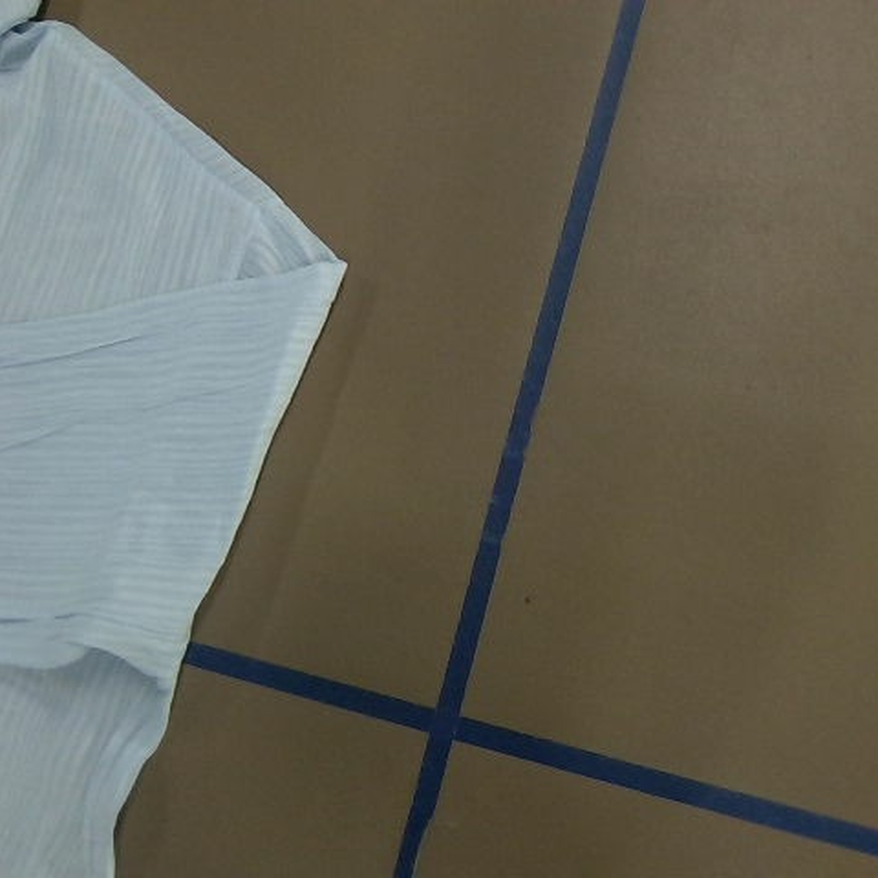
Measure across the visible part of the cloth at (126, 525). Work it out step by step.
Real span ≈ 33.1 cm
Edges: (126, 72), (126, 798)
Span in pixels = 798 - 72 = 726 px
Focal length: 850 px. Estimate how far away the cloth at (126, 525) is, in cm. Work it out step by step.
Distance = focal length * real span / span in pixels = 850 * 33.1 / 726 = 38.8 cm
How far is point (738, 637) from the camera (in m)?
0.344
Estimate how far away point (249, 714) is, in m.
0.354
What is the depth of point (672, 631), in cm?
34.6
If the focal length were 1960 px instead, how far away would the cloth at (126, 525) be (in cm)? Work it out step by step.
Distance = focal length * real span / span in pixels = 1960 * 33.1 / 726 = 89.4 cm
